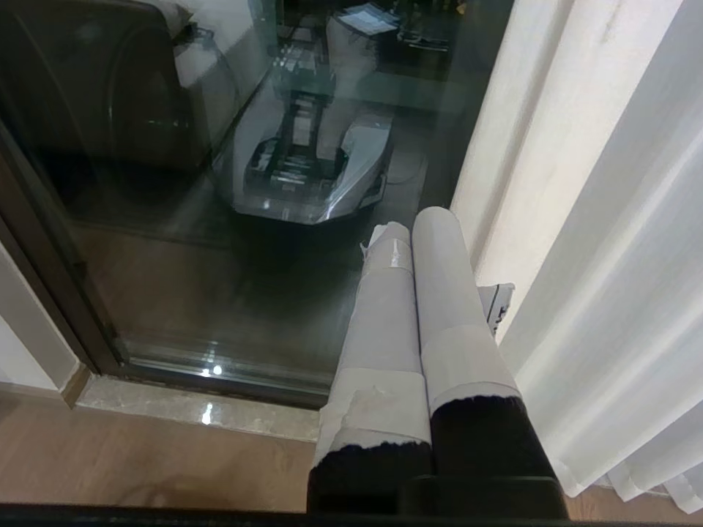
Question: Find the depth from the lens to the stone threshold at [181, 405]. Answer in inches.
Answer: Somewhere near 49.7 inches.

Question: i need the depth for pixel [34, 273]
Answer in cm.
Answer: I'd estimate 101.8 centimetres.

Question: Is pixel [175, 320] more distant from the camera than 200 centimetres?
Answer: no

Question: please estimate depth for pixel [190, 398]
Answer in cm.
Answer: 127.4 centimetres from the camera.

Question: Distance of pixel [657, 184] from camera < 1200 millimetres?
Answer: yes

